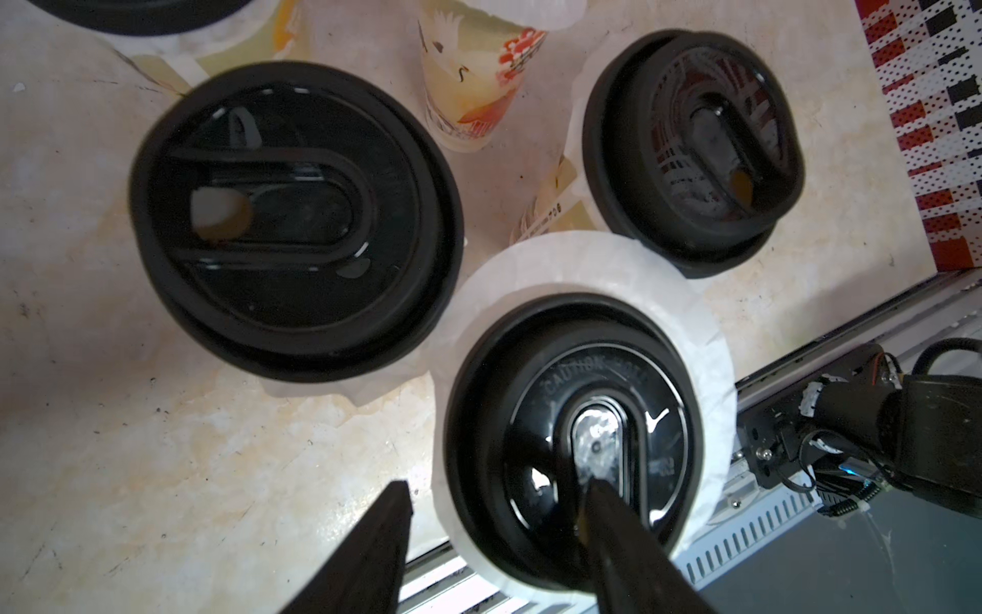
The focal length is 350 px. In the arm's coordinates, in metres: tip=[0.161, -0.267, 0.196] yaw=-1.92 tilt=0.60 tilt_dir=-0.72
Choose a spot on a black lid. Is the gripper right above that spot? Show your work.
Black lid: pixel (315, 288)
Going straight down, the gripper lands at: (496, 498)
Gap right in the picture ≈ -0.048 m
Gap up in the picture ≈ 0.054 m
Picture right, in the arm's axes = (cos(yaw), sin(yaw)) = (cos(-1.92), sin(-1.92)) = (-0.342, -0.940)
Picture up, in the arm's axes = (-sin(yaw), cos(yaw)) = (0.940, -0.342)
Move = gap right * picture right + gap up * picture up = -0.048 * (-0.342, -0.940) + 0.054 * (0.940, -0.342) = (0.067, 0.027) m
Goal = tip + move = (0.161, -0.267) + (0.067, 0.027) = (0.228, -0.240) m
Distance to move = sqrt(0.067^2 + 0.027^2) = 0.072 m
Lined up (within 0.02 m)? 0.072 >= 0.02, so no
